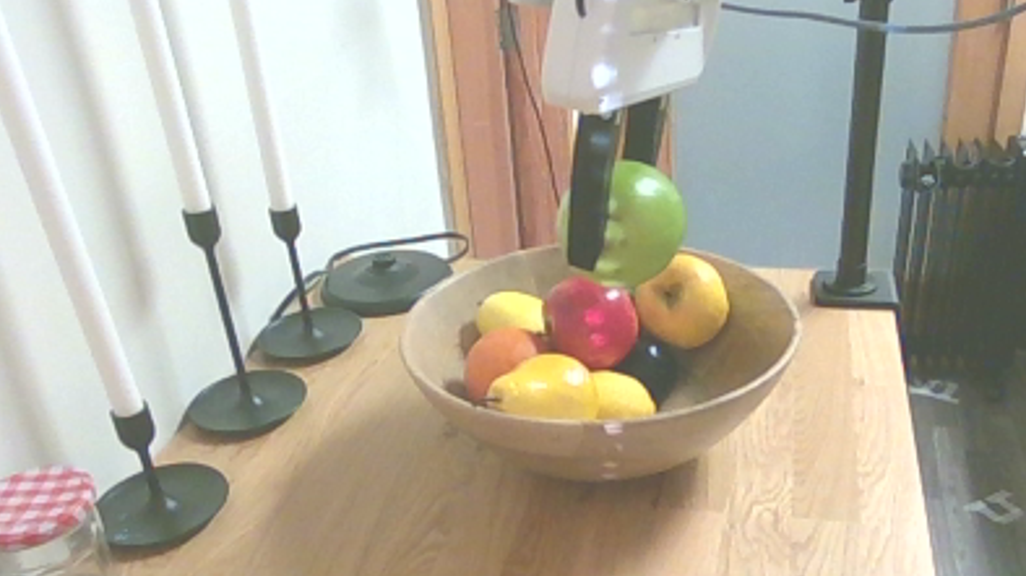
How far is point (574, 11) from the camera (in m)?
0.542
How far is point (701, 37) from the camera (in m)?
0.690
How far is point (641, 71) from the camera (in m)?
0.598
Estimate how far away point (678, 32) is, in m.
0.641
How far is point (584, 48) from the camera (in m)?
0.543
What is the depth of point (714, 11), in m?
0.689
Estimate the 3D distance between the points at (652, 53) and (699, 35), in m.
0.092
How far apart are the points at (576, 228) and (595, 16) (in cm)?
14.5
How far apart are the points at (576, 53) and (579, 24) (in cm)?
1.4
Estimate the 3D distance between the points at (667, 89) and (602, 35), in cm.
14.7
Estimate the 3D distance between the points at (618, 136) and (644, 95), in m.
0.072
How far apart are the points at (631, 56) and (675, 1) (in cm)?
7.8
